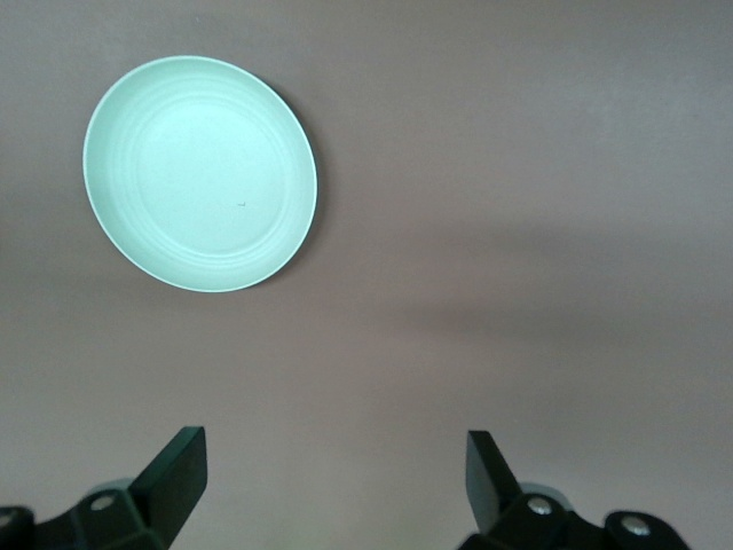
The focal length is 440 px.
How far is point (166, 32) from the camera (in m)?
0.414
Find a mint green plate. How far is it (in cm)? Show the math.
Location: (199, 165)
Opposite edges: (200, 57), (200, 290)
Span in the image = 290 − 57 = 233 px
Real span ≈ 22.6 cm
Distance = focal length × real span / span in the image = 440 × 22.6 / 233 = 42.7 cm
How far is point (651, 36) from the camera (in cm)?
41.5
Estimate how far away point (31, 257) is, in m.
0.481
